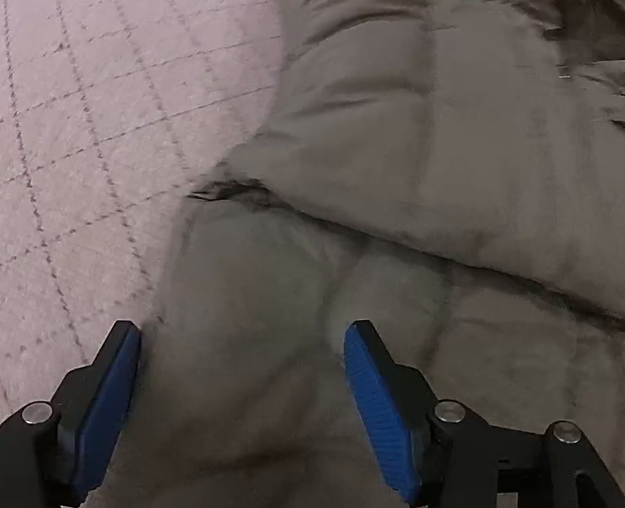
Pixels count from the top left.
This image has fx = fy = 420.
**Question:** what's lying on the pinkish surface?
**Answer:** a grey-green padded garment is lying on the pinkish surface.

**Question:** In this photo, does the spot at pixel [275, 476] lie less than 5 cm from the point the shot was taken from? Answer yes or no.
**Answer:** no

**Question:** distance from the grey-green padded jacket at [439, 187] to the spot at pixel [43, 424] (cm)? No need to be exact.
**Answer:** approx. 14 cm

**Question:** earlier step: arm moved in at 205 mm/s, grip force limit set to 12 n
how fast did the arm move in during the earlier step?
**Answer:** 205 mm/s

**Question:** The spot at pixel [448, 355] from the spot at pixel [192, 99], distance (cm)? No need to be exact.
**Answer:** approx. 16 cm

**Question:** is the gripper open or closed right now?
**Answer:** open

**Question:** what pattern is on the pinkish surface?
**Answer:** a grid of crossing dark lines

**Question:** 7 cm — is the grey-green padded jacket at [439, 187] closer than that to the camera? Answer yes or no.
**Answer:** no

